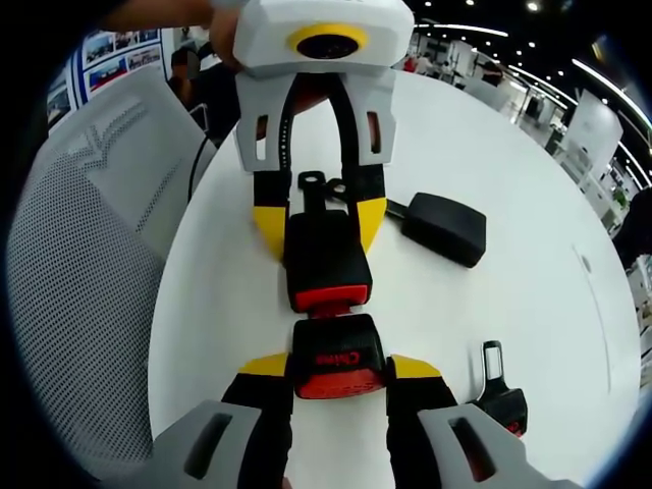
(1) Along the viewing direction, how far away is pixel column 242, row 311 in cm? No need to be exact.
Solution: 15
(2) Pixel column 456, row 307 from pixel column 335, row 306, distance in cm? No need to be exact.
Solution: 10
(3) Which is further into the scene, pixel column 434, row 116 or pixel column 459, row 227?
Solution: pixel column 434, row 116
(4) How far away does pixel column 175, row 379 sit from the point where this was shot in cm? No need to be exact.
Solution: 11
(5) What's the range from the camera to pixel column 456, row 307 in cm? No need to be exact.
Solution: 15
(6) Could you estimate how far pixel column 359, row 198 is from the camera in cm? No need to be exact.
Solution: 15
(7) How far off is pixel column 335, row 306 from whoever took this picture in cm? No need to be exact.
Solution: 13
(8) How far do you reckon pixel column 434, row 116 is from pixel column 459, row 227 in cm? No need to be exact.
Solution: 43
